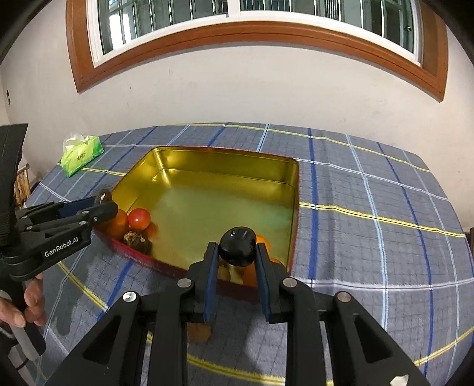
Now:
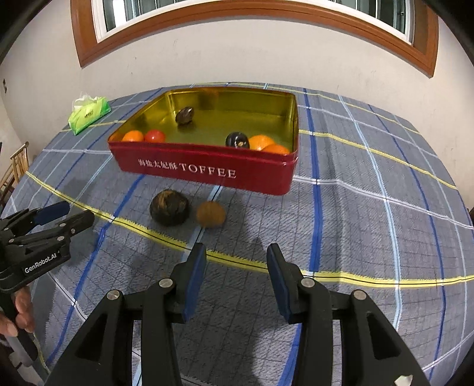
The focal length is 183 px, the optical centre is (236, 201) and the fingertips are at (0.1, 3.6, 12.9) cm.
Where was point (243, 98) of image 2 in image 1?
[240, 161]
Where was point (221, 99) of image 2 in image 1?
[215, 161]
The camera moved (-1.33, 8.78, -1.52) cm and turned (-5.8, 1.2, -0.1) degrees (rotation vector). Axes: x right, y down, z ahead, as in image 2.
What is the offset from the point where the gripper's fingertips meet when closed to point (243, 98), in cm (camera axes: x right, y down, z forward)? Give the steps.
In image 1: (240, 161)
Lens distortion: too large to triangulate
Depth ≈ 27.3 cm
Right of the camera ≈ 1.3 cm
Down from the camera ≈ -17.4 cm
Offset = (right, down, depth) - fingertips = (1.3, -17.4, 27.3) - (0.1, 3.6, 12.9) = (1.2, -21.0, 14.4) cm
Between the fingers? no
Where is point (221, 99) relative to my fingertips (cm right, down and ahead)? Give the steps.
In image 1: (215, 161)
Lens distortion: too large to triangulate
Depth ≈ 28.4 cm
Right of the camera ≈ -2.6 cm
Down from the camera ≈ -17.8 cm
Offset = (right, down, depth) - fingertips = (-2.6, -17.8, 28.4) - (0.1, 3.6, 12.9) = (-2.7, -21.4, 15.5) cm
Between the fingers? no
